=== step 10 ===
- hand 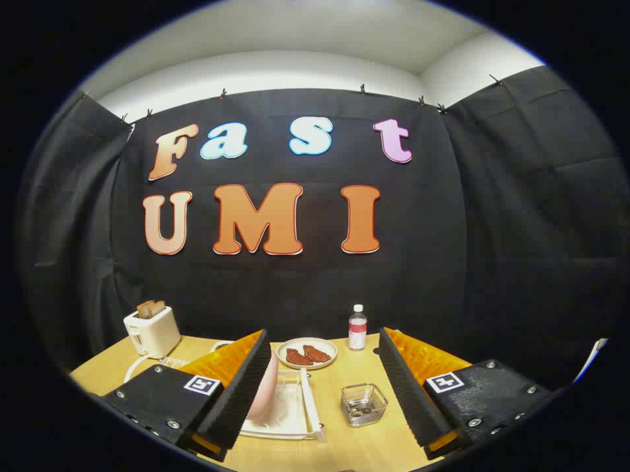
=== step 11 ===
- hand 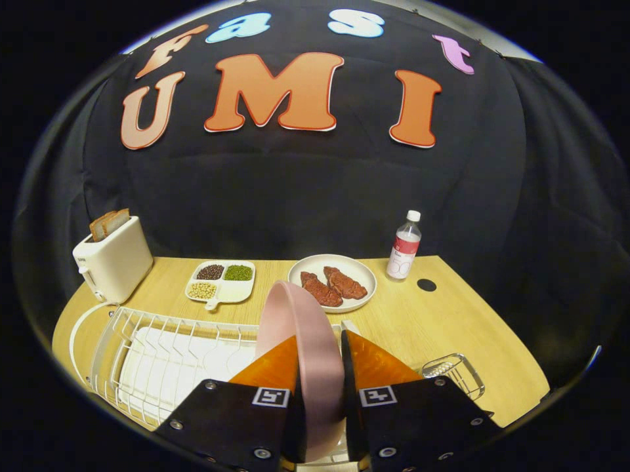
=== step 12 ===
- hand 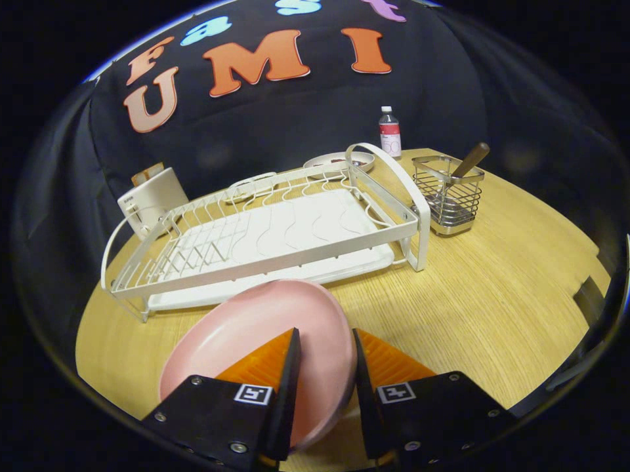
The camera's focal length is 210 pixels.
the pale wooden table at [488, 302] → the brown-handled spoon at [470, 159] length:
0.17 meters
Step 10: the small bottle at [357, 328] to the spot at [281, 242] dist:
0.43 meters
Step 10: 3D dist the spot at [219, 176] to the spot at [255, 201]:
0.21 meters
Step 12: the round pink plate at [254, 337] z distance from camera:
0.17 meters
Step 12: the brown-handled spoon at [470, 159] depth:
0.17 meters
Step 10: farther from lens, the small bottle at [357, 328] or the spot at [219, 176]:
the spot at [219, 176]
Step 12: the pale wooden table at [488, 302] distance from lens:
0.16 meters
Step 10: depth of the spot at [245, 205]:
0.77 meters
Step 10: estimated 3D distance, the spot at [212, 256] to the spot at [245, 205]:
0.26 meters
